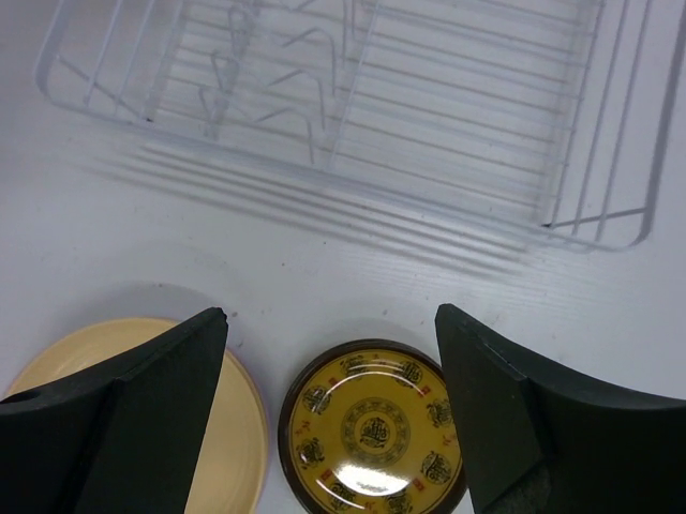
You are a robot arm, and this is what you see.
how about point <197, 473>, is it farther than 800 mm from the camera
no
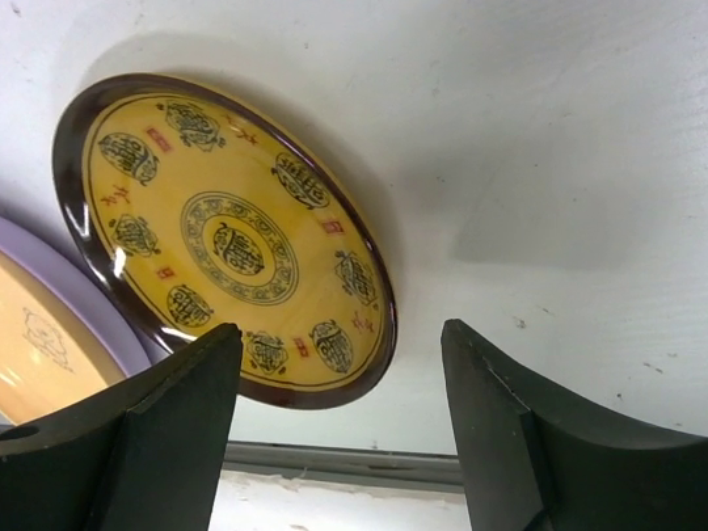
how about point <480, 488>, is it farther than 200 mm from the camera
no
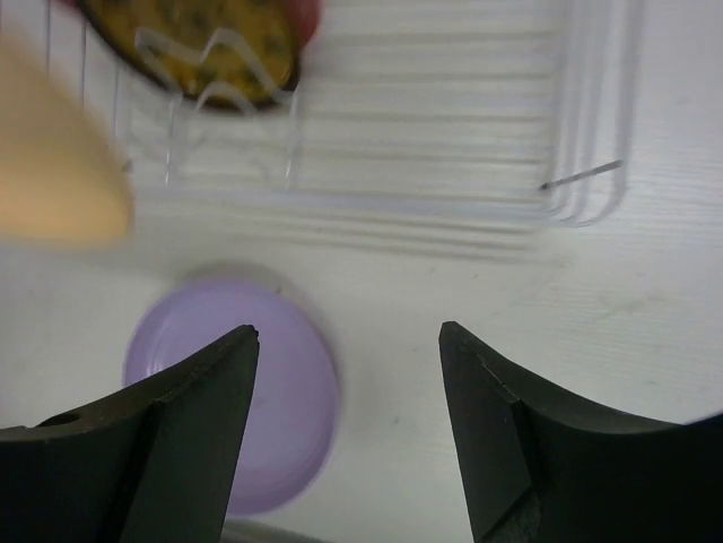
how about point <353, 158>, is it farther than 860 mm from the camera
no
